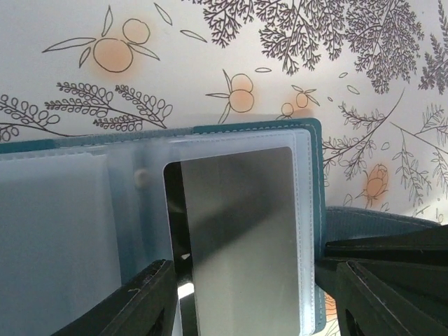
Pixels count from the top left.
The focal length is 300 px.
Suppose you drive the end effector forward by 5 centimetres. Would you still come up short of the sleeved card at x=244, y=224? (Y/N)
=> N
Relative to the gripper's current aim, how far over and up or down is the sleeved card at x=244, y=224? Reply in plain English.
=> Translate 0.5 centimetres to the left and 0.4 centimetres up.
